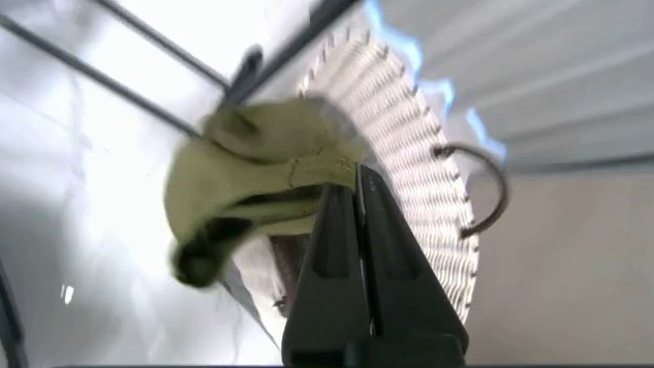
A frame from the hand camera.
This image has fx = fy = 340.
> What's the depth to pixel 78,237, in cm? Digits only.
61.9
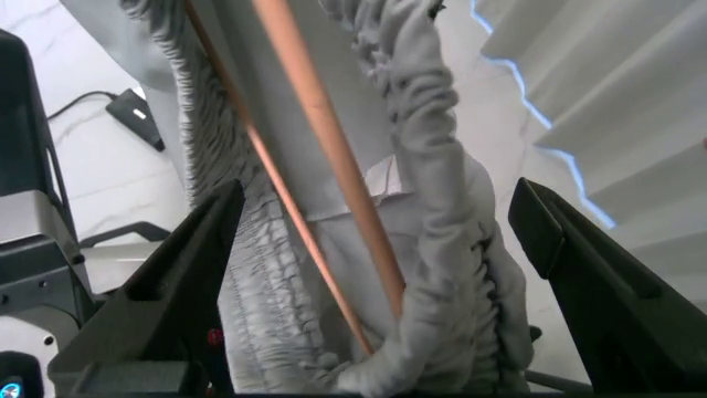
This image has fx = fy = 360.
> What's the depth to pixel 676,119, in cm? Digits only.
90.5
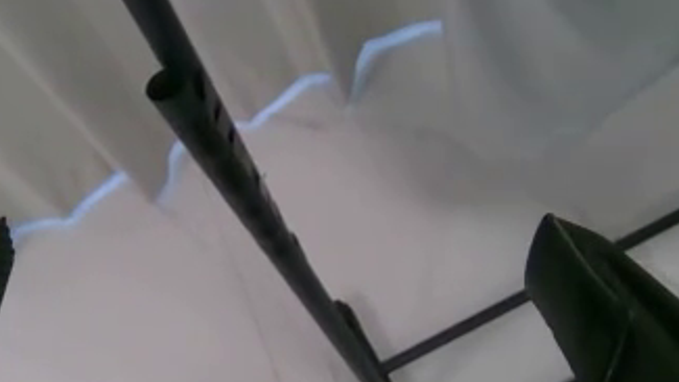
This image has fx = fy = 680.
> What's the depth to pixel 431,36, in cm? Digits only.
135.2
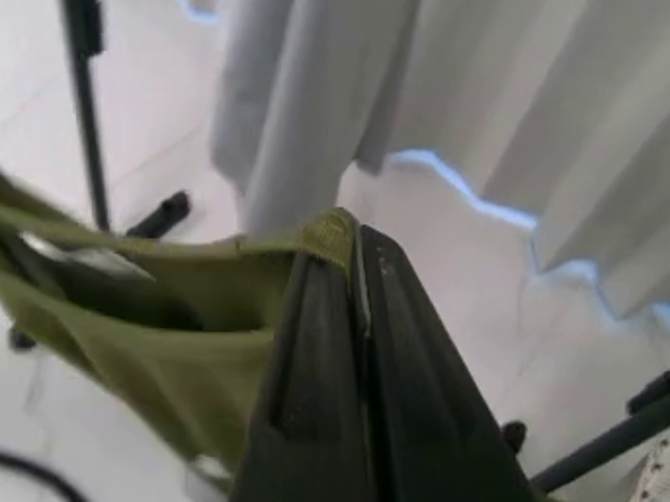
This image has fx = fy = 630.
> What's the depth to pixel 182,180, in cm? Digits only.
124.1
